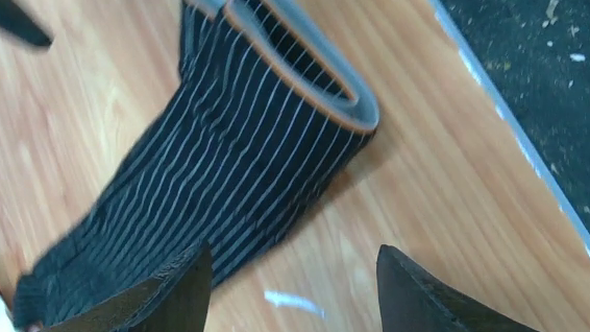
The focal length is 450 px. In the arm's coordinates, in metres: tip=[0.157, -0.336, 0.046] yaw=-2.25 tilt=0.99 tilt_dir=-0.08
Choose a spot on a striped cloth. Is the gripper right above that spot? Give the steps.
Striped cloth: pixel (267, 122)
Spot straight below the gripper: (351, 237)
Offset right in the image ≈ -0.019 m
Offset up in the image ≈ 0.043 m
Image right, in the arm's axes = (cos(yaw), sin(yaw)) = (cos(-2.25), sin(-2.25)) = (-0.628, -0.778)
Image up, in the arm's axes = (-sin(yaw), cos(yaw)) = (0.778, -0.628)
Move = offset right × image right + offset up × image up = -0.019 × (-0.628, -0.778) + 0.043 × (0.778, -0.628) = (0.045, -0.012) m
Target = tip + move = (0.157, -0.336) + (0.045, -0.012) = (0.202, -0.348) m
Distance to move = √(0.045² + (-0.012)²) = 0.047 m
Lined up (within 0.02 m)? 0.047 ≥ 0.02, so no
